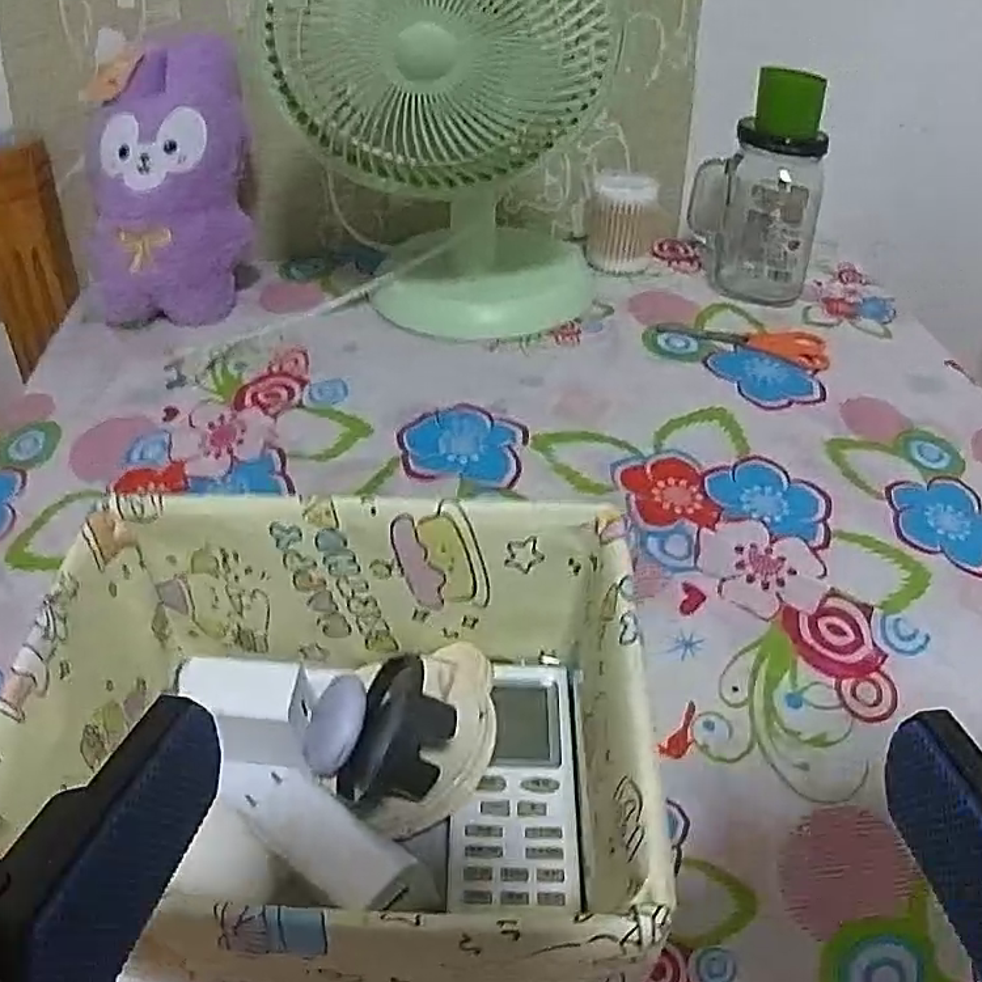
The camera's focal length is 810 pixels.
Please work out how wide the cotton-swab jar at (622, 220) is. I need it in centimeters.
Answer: 6.6 centimeters
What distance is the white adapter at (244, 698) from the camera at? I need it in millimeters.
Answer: 271 millimeters
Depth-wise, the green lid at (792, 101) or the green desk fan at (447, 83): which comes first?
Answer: the green desk fan
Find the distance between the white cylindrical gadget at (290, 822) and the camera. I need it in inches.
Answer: 9.0 inches
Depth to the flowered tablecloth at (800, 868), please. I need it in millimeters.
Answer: 271 millimeters
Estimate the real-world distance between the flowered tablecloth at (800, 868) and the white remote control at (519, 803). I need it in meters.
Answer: 0.113 meters
